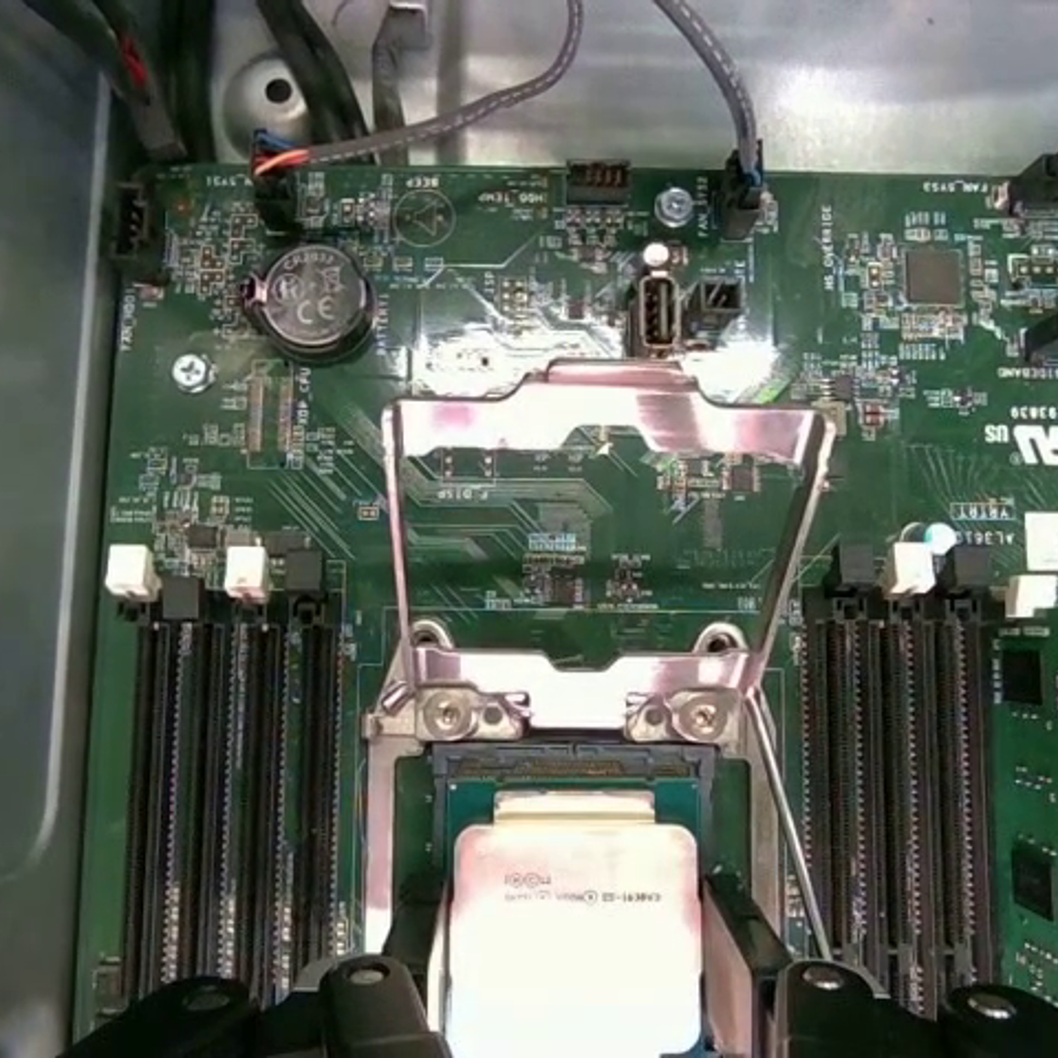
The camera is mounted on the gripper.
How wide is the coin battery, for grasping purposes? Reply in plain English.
0.9 in wide.

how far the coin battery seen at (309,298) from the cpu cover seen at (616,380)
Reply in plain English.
About 3.0 in.

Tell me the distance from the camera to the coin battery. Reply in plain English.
6.5 in or so.

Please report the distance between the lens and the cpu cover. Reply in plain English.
The depth is 4.6 in.

